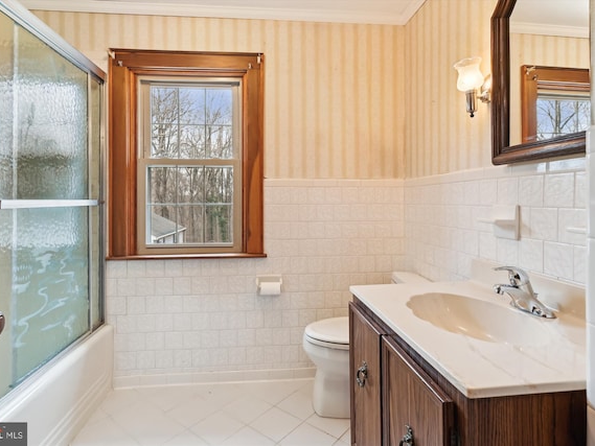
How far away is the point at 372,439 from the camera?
1184mm

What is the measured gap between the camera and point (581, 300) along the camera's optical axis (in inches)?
42.5

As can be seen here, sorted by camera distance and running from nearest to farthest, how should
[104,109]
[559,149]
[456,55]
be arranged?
1. [559,149]
2. [456,55]
3. [104,109]

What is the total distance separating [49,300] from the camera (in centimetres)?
173

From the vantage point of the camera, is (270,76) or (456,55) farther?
(270,76)

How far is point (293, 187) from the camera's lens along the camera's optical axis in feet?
7.55

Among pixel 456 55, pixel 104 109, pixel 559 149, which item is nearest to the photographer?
pixel 559 149

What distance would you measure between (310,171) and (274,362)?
126 cm

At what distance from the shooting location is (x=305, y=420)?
1896mm

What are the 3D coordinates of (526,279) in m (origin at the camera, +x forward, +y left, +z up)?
(1.15, -0.72, -0.18)

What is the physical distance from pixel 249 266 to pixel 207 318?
416 mm

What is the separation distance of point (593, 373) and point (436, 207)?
53.2 inches

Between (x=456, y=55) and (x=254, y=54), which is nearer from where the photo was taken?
(x=456, y=55)

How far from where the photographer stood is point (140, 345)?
2.22m

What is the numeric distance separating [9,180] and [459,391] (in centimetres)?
173

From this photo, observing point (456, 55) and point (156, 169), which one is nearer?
point (456, 55)

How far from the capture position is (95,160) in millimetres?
2130

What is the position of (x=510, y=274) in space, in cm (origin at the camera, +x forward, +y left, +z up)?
(117, -68, -16)

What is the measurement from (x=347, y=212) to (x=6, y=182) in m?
1.77

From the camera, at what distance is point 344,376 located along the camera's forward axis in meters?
1.87

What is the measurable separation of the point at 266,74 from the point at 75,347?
191cm

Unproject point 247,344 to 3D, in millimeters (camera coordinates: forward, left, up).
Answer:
(2306, 323, -778)

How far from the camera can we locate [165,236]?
231 centimetres
